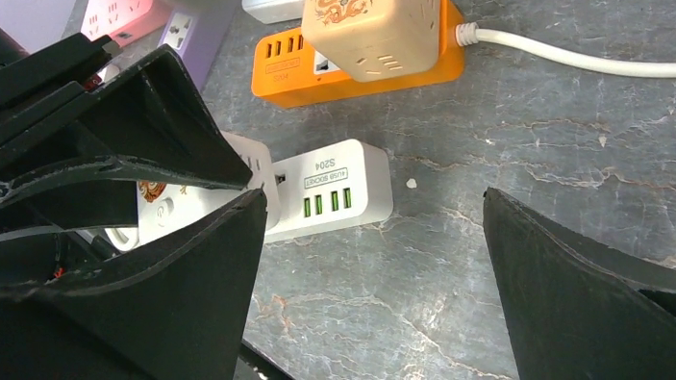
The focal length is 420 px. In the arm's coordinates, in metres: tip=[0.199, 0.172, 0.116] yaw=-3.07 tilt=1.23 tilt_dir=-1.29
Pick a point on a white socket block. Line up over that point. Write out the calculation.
White socket block: at (341, 168)
Spot straight below the gripper: (472, 225)
Error right in the picture: about -0.071 m
Error up in the picture: about 0.036 m
Picture right, in the arm's axes = (cos(yaw), sin(yaw)) = (cos(-3.07), sin(-3.07)) = (-0.997, -0.072)
Picture up, in the arm's axes = (-sin(yaw), cos(yaw)) = (0.072, -0.997)
Move = error right * picture right + error up * picture up = -0.071 * (-0.997, -0.072) + 0.036 * (0.072, -0.997) = (0.073, -0.031) m
Target = tip + move = (0.199, 0.172) + (0.073, -0.031) = (0.272, 0.141) m
Length of the move = sqrt(0.073^2 + (-0.031)^2) = 0.079 m
Already lined up (within 0.02 m)? 0.079 >= 0.02, so no
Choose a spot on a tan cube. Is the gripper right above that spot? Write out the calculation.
Tan cube: at (369, 24)
Spot straight below the gripper: (472, 225)
Error right in the picture: about -0.014 m
Error up in the picture: about 0.086 m
Picture right, in the arm's axes = (cos(yaw), sin(yaw)) = (cos(-3.07), sin(-3.07)) = (-0.997, -0.072)
Picture up, in the arm's axes = (-sin(yaw), cos(yaw)) = (0.072, -0.997)
Move = error right * picture right + error up * picture up = -0.014 * (-0.997, -0.072) + 0.086 * (0.072, -0.997) = (0.020, -0.085) m
Target = tip + move = (0.199, 0.172) + (0.020, -0.085) = (0.219, 0.087) m
Length of the move = sqrt(0.020^2 + (-0.085)^2) = 0.087 m
Lined up (within 0.02 m)? 0.087 >= 0.02, so no
